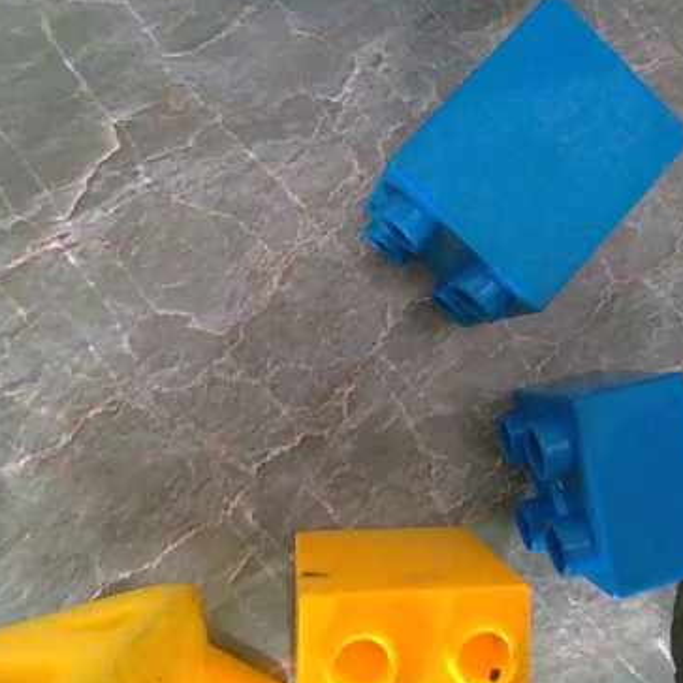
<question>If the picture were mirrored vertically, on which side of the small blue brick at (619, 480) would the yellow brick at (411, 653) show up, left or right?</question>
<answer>Left.</answer>
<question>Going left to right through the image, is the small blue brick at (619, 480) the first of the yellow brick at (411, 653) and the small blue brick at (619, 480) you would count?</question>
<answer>No.</answer>
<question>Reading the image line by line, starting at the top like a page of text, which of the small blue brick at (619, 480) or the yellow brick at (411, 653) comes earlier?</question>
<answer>The small blue brick.</answer>
